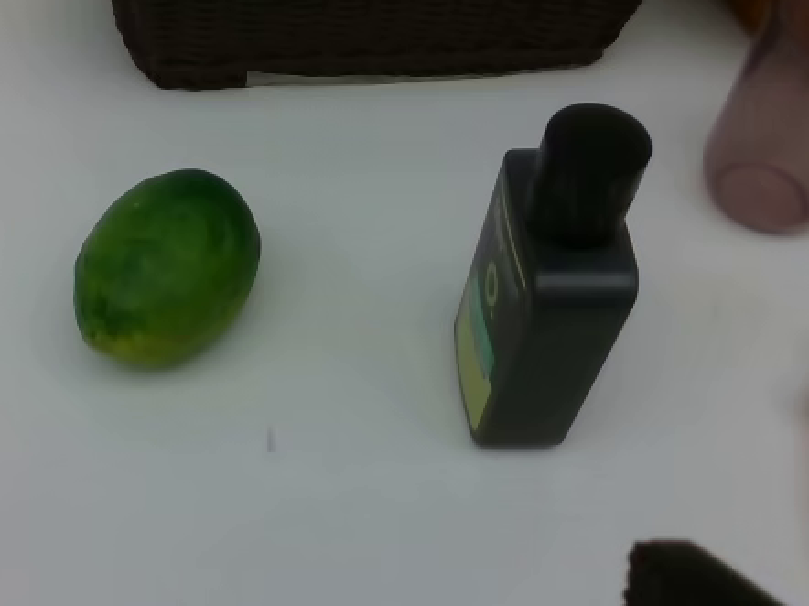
Question: Which way, left or right in the camera's view, would the green round fruit at [169, 266] move if kicked on the side turned toward the dark green pump bottle at [555, 284]?
Answer: Left.

Question: If this photo were flipped top-to-bottom, which side of the green round fruit at [169, 266] would the mauve cup be on: right or left?
Answer: Right.

Question: If you slide a sheet of paper up over the printed photo from its bottom edge, which of the mauve cup or the green round fruit at [169, 266] gets hidden first?
Answer: The green round fruit.

Question: Were the dark green pump bottle at [555, 284] dragged directly toward the gripper, would it drift left or right in this view?
Answer: Left.

